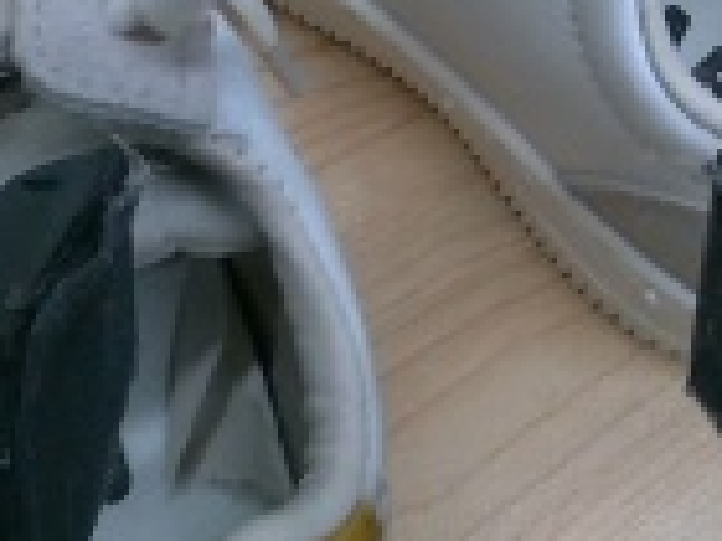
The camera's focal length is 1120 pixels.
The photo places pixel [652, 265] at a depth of 15.6 centimetres.
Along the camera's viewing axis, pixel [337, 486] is 8.8 centimetres out.
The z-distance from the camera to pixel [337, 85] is 18.0 centimetres.
